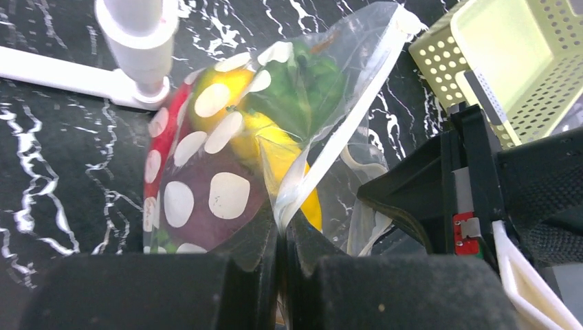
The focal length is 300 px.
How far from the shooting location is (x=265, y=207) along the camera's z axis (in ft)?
0.400

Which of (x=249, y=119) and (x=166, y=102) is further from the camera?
(x=166, y=102)

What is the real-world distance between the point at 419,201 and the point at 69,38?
13.13 inches

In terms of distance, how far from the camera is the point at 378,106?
1.307 feet

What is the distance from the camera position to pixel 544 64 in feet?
1.690

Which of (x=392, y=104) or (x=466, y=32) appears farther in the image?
(x=466, y=32)

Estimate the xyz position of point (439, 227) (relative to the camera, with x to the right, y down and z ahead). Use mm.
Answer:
(77, 30, 148)

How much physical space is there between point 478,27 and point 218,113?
490 millimetres

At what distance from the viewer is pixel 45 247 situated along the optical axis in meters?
0.270

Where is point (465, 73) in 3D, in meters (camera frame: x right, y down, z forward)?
(0.217, -0.114, 0.356)

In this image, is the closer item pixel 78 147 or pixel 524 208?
pixel 524 208

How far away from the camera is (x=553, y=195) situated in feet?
0.376

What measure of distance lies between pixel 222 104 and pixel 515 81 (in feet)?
1.781

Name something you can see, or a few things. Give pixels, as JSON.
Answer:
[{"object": "white zip strip", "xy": [358, 109]}]

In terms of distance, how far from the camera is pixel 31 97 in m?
0.267

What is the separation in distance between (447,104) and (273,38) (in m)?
0.265

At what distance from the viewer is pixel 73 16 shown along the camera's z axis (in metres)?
0.279

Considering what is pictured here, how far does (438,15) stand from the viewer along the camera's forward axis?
0.436 m
